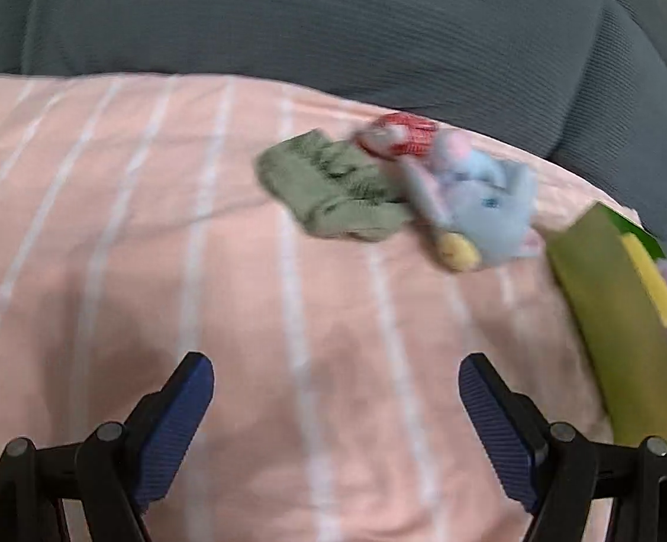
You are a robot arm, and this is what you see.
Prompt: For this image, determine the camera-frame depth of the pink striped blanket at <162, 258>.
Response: around 17.9 cm

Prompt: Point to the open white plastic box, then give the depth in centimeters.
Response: no open white plastic box in this image

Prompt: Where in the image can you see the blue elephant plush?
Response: <487, 210>

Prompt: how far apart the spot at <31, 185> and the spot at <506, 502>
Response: around 34.5 cm

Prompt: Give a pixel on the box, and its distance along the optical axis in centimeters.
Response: <618, 330>, 21.3 cm

